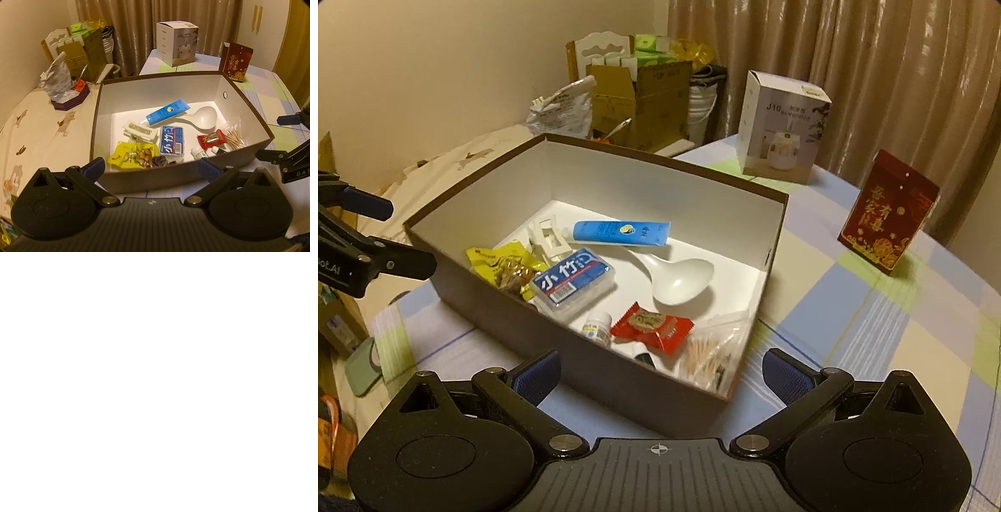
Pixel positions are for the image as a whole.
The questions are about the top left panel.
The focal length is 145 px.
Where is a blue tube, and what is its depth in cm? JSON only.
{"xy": [166, 111], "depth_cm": 37.6}
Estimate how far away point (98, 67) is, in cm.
114.6
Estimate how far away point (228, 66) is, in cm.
49.2
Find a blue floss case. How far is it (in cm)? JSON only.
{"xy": [171, 143], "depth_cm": 31.3}
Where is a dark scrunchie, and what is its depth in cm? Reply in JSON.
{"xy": [159, 162], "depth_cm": 28.4}
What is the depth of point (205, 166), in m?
0.118
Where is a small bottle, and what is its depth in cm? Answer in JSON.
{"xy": [198, 153], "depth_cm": 30.1}
